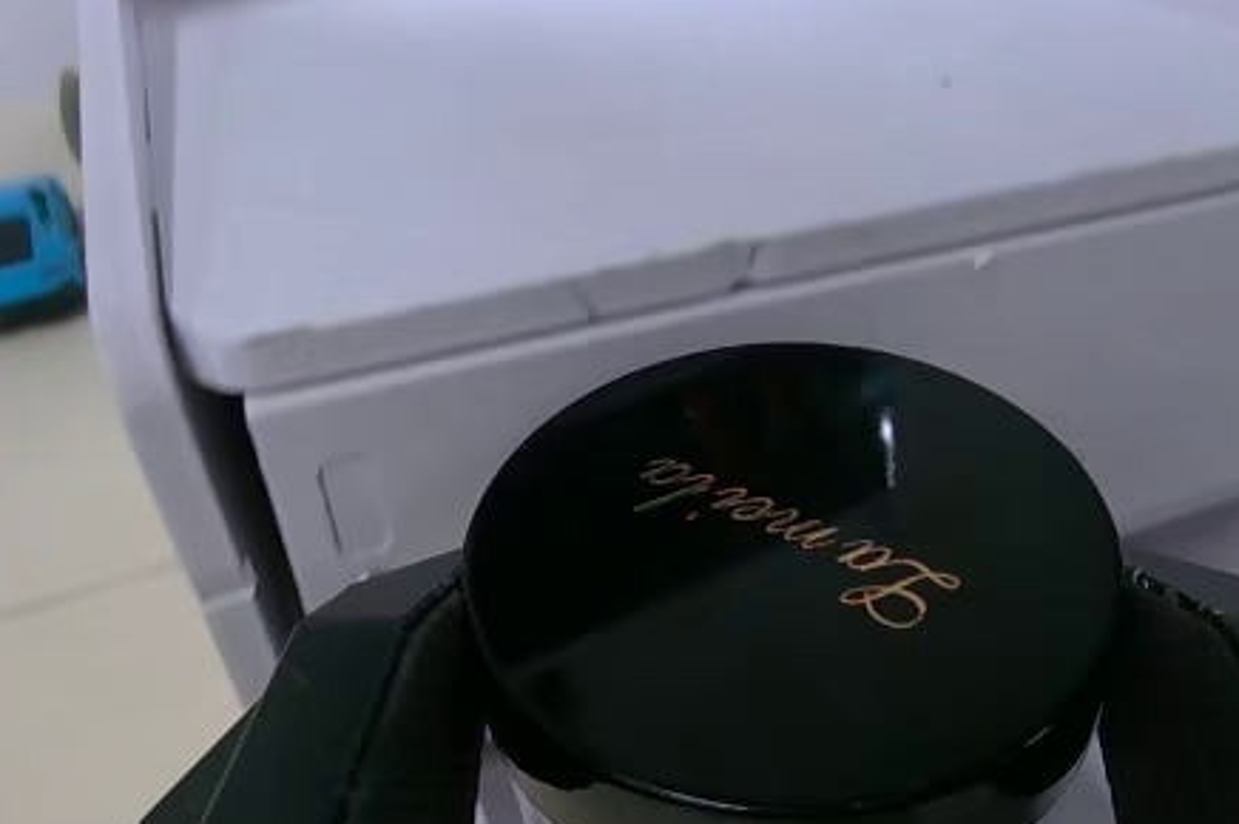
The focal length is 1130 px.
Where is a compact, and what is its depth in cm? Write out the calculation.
Position in the image: (797, 589)
Edges: (487, 662), (1106, 662)
Apparent size = 1106 - 487 = 619 px
Actual size ~ 4.4 cm
Distance = focal length * actual size / apparent size = 1130 * 4.4 / 619 = 8.0 cm
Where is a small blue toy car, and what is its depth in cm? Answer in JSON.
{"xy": [7, 257], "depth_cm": 35.3}
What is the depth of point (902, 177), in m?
0.125
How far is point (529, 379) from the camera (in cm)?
10.9
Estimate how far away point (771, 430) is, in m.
0.098
